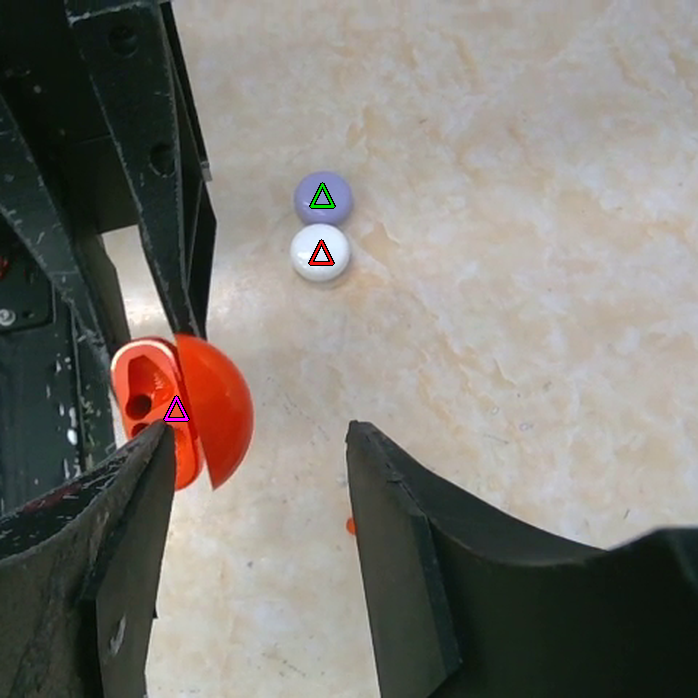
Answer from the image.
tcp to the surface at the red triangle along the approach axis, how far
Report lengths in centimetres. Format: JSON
{"value_cm": 27.7}
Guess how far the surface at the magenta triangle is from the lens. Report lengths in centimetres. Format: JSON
{"value_cm": 16.8}
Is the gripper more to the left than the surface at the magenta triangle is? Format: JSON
{"value": false}
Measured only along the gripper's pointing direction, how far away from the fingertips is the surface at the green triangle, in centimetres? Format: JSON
{"value_cm": 32.9}
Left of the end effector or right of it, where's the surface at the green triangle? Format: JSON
{"value": "right"}
